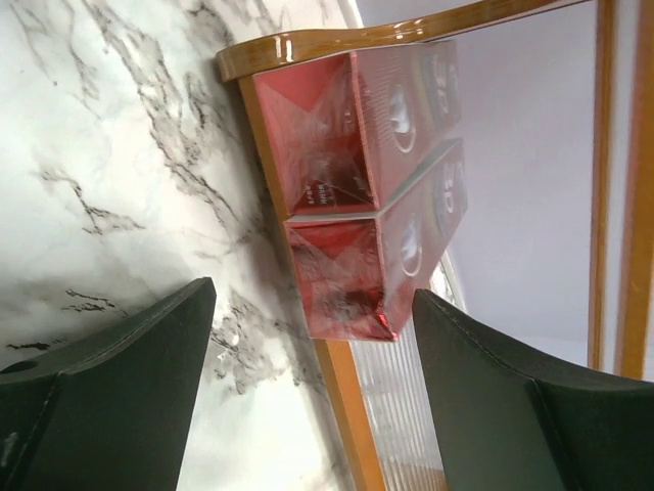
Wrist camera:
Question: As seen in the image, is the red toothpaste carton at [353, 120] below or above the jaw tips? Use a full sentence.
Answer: The red toothpaste carton at [353, 120] appears above the jaw tips in the image.

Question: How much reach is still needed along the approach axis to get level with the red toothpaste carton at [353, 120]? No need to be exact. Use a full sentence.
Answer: The red toothpaste carton at [353, 120] lies ahead of the gripper tips, along the gripper axis, by 4 cm.

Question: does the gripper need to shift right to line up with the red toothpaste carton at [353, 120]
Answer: Yes.

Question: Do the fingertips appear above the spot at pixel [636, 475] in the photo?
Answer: Yes.

